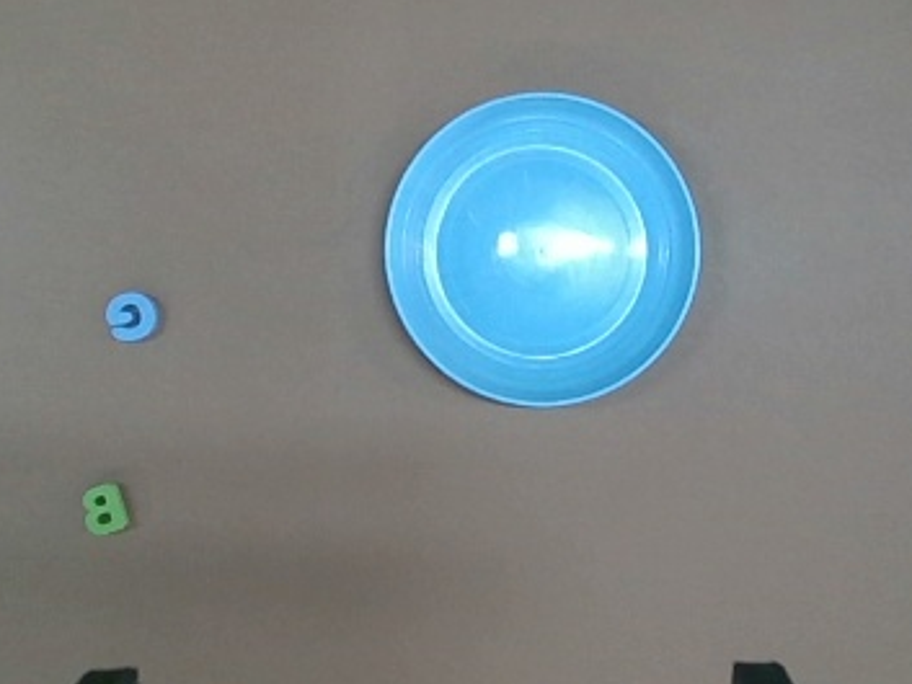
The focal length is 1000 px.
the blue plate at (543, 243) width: 19.7 cm
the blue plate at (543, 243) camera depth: 64.9 cm
